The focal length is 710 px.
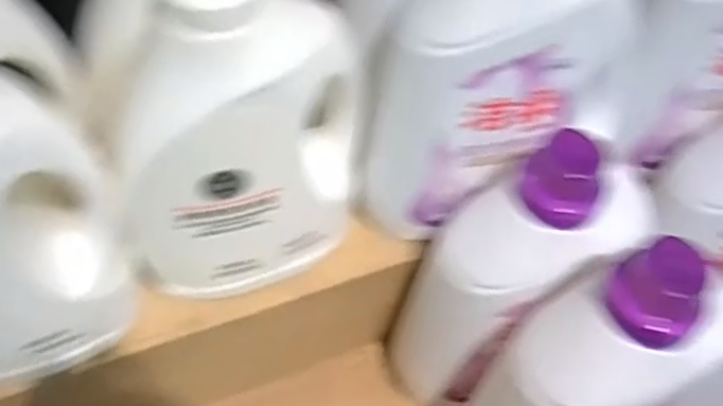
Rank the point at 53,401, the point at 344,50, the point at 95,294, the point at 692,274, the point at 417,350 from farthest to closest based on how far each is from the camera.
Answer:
the point at 417,350, the point at 53,401, the point at 95,294, the point at 344,50, the point at 692,274

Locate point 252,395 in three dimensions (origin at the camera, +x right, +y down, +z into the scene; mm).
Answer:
(-106, 188, 704)

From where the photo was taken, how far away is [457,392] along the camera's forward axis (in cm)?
65.7

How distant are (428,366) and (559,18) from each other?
36.8 centimetres

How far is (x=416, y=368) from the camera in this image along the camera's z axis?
714 millimetres

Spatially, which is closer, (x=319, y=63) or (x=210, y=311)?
(x=319, y=63)

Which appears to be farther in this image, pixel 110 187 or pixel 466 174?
pixel 466 174

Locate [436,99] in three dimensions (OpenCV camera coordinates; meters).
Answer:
(0.056, -0.078, 0.528)

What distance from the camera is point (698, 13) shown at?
0.592 meters

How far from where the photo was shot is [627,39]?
20.65 inches

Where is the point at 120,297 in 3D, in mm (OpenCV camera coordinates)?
(-184, 72, 553)

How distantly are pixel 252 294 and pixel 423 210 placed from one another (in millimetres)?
163

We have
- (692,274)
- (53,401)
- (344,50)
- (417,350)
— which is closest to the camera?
(692,274)

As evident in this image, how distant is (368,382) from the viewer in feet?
2.373

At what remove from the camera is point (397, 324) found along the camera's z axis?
2.338ft

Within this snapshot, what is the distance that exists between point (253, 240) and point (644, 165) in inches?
15.01

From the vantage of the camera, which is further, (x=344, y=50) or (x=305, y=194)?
(x=305, y=194)

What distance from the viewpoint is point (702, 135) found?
637 millimetres

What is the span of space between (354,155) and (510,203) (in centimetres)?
13.6

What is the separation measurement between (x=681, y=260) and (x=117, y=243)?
0.388 meters

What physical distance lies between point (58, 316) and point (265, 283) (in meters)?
0.162

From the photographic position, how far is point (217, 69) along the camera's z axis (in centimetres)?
45.4

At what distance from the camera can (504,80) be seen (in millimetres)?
509
